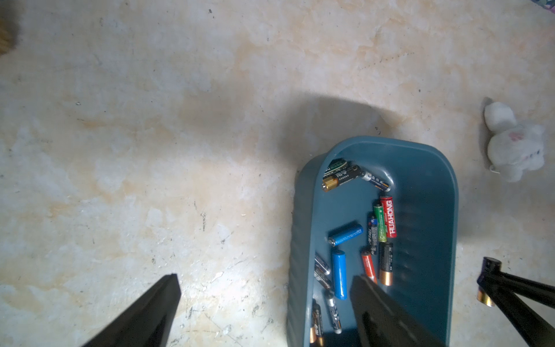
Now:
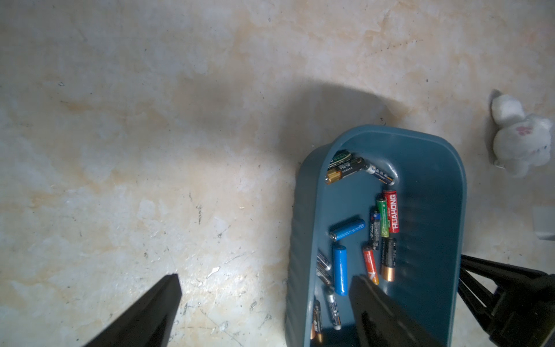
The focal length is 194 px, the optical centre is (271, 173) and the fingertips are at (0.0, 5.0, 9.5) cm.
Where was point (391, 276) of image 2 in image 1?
[389, 281]
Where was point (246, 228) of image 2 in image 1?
[248, 234]
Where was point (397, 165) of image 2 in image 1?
[393, 172]
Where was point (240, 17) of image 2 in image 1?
[241, 38]
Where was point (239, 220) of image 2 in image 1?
[241, 226]
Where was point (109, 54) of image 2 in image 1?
[121, 75]
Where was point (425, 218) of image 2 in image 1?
[421, 223]
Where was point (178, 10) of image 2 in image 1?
[183, 34]
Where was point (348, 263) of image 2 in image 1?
[347, 267]
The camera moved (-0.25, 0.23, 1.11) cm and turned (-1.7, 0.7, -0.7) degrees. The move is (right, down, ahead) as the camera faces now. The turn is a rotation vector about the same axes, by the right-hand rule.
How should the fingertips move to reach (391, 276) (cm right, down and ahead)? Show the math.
Match in image 1: (389, 281)
Lens distortion: small
Corrected for the turn = (389, 281) rotated by (1.7, -0.7, 0.7) degrees = (383, 274)
Parallax in x = 383 - 391 = -8 px, too small to triangulate
Depth by eye ≈ 23.4 cm
Right of the camera ≈ 14.5 cm
Down from the camera ≈ 11.7 cm
Offset = (right, down, depth) - fingertips = (14.5, 11.7, 23.4) - (0.0, 5.0, 9.5) = (14.5, 6.7, 13.9) cm
Would the fingertips close on that exact spot? no
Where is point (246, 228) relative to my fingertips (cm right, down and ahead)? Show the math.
Match in image 1: (248, 234)
Lens distortion: small
Corrected for the turn = (248, 234) rotated by (1.7, -0.7, 0.7) degrees = (245, 228)
Parallax in x = 245 - 246 = -1 px, too small to triangulate
Depth by eye ≈ 19.4 cm
Right of the camera ≈ -2.5 cm
Down from the camera ≈ 5.1 cm
Offset = (right, down, depth) - fingertips = (-2.5, 5.1, 19.4) - (0.0, 5.0, 9.5) = (-2.5, 0.1, 9.9) cm
Would the fingertips close on that exact spot? no
